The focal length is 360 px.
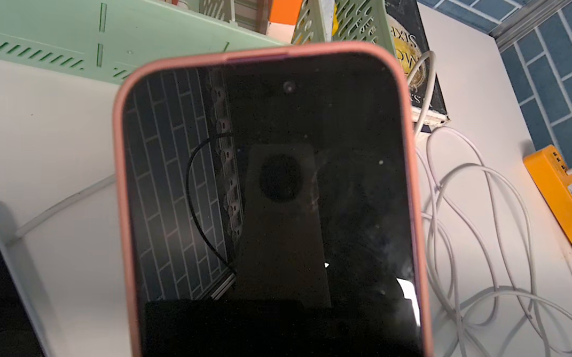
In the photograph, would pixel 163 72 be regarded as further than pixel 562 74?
No

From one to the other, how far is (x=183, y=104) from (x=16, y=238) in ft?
0.645

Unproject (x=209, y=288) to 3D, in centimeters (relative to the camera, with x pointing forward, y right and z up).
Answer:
(8.8, -1.8, -2.5)

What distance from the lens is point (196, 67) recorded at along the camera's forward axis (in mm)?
83

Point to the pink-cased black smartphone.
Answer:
[272,211]

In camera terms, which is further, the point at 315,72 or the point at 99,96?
the point at 99,96

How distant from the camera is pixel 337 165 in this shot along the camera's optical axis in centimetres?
8.4

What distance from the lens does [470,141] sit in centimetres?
49.3

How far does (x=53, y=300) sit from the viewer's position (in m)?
0.217

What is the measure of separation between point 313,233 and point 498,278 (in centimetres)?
42.7

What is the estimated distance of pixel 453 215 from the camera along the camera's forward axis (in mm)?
422

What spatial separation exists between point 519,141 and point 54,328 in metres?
0.653

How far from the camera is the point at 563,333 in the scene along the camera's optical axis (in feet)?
1.487

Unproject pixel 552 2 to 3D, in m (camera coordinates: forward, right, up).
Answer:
(0.609, 0.463, 0.287)

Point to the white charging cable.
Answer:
(481, 169)

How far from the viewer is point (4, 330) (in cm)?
19.2

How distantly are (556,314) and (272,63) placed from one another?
0.544 metres

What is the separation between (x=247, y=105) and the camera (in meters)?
0.084

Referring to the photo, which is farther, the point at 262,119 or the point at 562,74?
the point at 562,74
